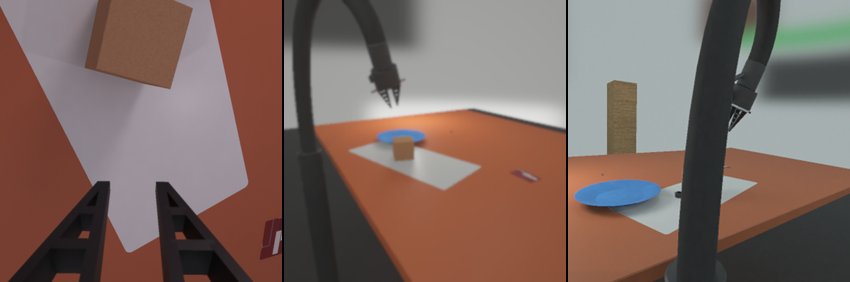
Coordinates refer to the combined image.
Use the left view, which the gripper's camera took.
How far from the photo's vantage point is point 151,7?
0.217 meters

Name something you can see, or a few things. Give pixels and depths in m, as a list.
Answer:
- card (274, 237): 0.481 m
- box (139, 39): 0.221 m

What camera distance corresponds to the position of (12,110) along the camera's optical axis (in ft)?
0.882

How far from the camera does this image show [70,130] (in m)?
0.296

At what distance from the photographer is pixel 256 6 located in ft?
1.096

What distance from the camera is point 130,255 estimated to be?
379 millimetres

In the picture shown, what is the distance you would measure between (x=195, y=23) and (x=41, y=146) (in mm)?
239

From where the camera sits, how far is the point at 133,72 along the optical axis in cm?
22.7

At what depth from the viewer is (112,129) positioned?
0.314 meters

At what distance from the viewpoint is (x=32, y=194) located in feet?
0.992

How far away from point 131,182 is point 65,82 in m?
0.156

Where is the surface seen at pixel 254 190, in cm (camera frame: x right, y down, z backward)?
(19.2, 8.2, -42.9)

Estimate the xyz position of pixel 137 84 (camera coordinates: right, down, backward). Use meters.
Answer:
(-0.004, -0.069, -0.309)
